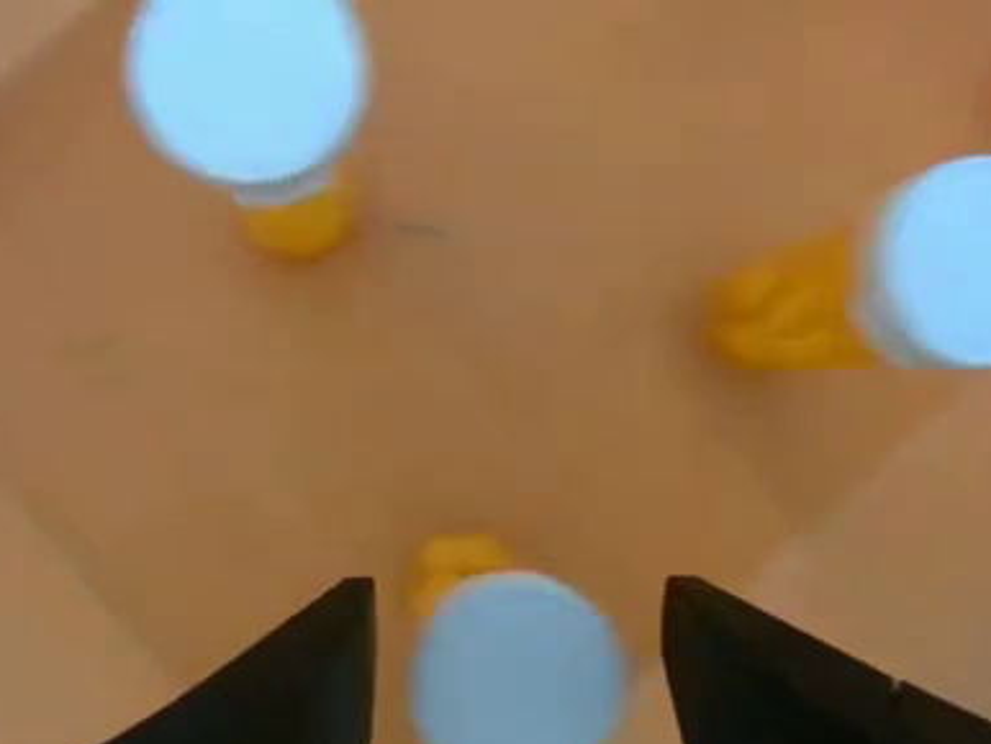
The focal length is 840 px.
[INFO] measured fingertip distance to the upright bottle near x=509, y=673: 15 mm.
